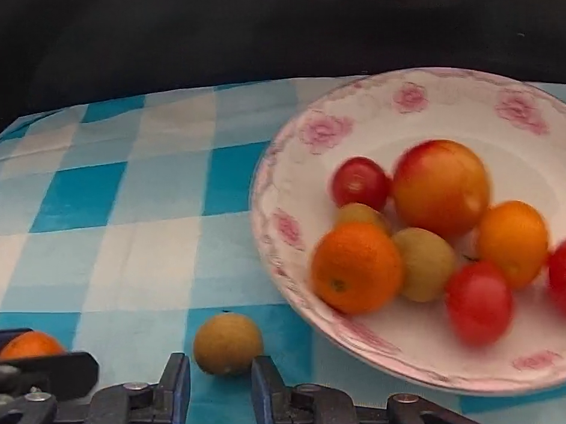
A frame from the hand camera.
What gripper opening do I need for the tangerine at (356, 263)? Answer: 3 centimeters
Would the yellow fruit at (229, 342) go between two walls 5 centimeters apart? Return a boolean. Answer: True
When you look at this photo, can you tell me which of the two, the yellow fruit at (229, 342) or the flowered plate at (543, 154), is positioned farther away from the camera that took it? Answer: The flowered plate
